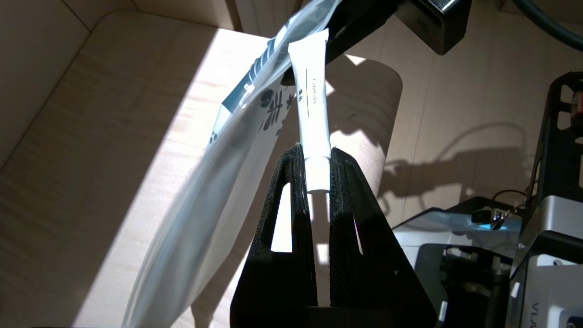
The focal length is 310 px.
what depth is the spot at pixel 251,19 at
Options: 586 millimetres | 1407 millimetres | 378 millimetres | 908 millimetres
378 millimetres
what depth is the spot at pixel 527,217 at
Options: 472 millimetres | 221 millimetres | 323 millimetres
472 millimetres
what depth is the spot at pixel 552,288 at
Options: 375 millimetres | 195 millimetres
375 millimetres
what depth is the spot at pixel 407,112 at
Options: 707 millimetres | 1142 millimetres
1142 millimetres
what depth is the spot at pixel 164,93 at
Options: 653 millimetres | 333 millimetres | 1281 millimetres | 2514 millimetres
333 millimetres
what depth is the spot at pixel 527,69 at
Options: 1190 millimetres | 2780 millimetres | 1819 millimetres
1190 millimetres
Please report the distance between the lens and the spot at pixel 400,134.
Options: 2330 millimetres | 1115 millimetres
1115 millimetres
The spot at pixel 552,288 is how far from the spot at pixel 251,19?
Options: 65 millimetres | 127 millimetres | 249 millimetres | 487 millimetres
487 millimetres
